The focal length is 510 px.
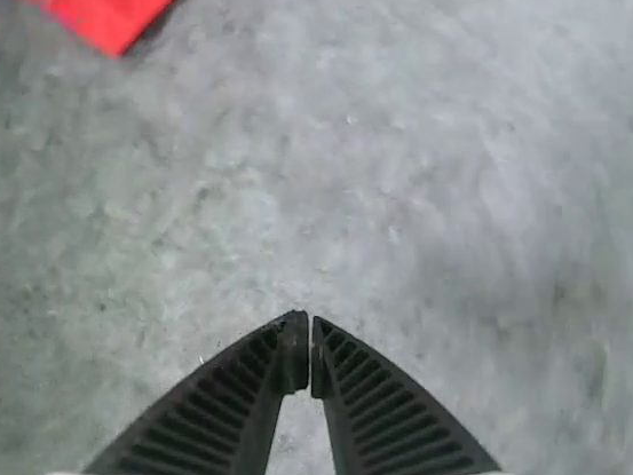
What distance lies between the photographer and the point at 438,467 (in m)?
0.081

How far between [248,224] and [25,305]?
0.094 m

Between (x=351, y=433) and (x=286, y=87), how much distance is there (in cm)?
15.8

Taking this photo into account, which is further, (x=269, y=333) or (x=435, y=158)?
(x=435, y=158)

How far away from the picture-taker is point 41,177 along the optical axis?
0.212 meters

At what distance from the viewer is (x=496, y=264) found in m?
0.220

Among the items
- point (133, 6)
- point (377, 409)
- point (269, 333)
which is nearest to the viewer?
point (377, 409)

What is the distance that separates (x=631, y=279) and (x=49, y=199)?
0.248 meters

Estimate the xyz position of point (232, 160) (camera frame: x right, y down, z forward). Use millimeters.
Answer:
(-34, -31, 214)

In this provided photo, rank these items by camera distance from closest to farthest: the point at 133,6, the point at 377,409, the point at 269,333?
1. the point at 377,409
2. the point at 269,333
3. the point at 133,6

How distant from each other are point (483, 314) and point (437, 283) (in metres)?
0.025

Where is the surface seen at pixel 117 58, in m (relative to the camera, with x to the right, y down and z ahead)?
(-0.079, -0.071, 0.211)

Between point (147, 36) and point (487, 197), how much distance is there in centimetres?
15.4

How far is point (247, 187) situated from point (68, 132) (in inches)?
2.87

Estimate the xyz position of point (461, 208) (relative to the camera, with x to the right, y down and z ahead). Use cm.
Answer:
(6.3, -1.2, 21.9)

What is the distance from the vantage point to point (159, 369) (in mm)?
216

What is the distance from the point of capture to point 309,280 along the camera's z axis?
0.217 m

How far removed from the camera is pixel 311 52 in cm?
21.4

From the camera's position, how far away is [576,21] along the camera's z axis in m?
0.218

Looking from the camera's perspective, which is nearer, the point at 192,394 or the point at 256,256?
the point at 192,394

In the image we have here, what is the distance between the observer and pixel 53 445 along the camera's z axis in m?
0.216

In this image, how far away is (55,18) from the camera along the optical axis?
0.210 meters

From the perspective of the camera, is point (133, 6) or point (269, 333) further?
point (133, 6)
